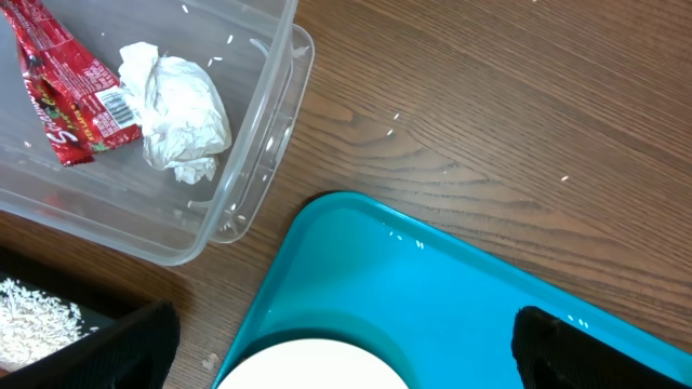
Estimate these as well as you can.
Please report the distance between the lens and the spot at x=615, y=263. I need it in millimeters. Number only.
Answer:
320
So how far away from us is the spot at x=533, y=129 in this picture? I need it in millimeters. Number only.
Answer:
312
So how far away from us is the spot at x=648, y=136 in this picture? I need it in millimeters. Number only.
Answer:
317
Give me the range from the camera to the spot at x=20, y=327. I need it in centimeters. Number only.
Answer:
28.9
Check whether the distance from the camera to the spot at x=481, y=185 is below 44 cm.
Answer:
Yes.
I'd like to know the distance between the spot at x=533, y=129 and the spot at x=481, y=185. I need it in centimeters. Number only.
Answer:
6.9
